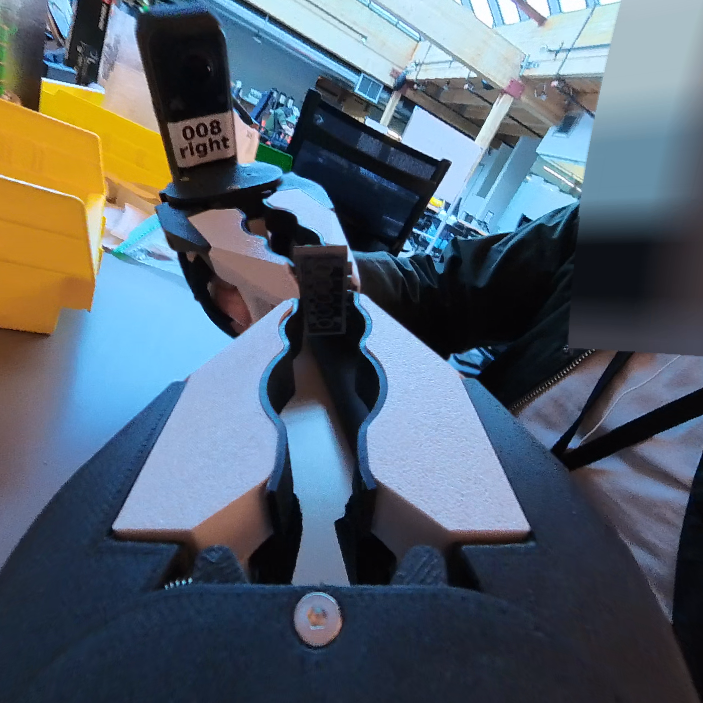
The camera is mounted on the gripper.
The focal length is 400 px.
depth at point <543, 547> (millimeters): 64
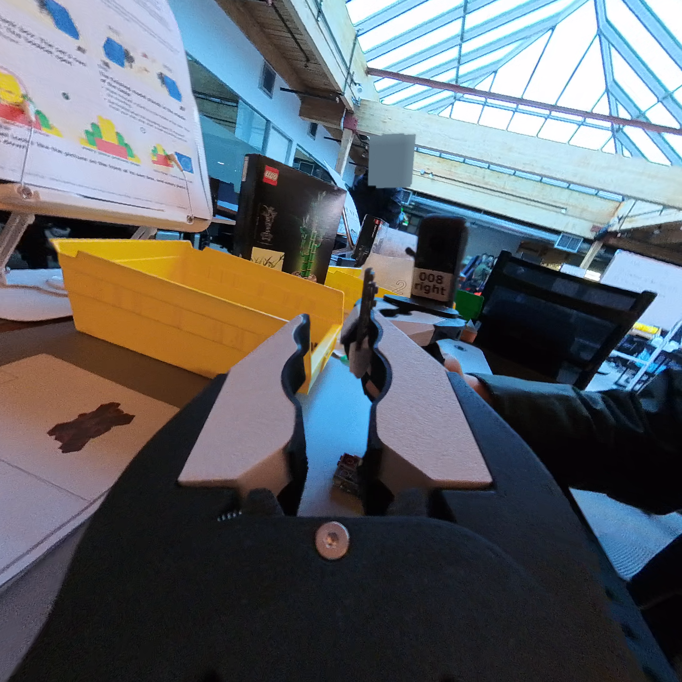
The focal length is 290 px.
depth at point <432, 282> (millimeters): 290
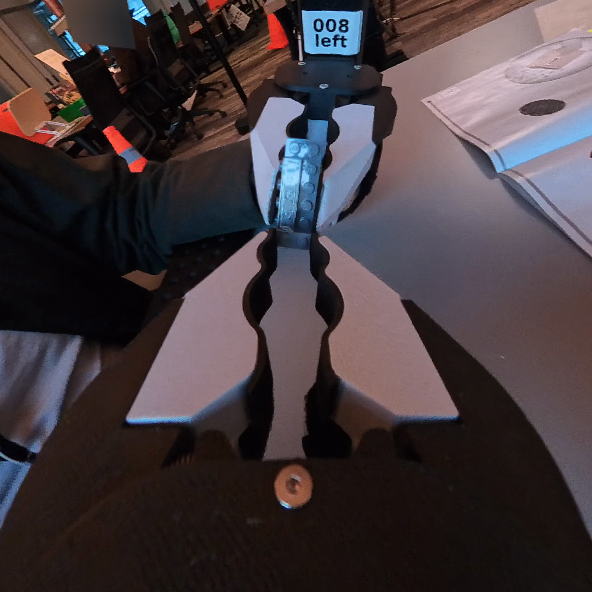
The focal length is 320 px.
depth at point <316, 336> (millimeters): 244
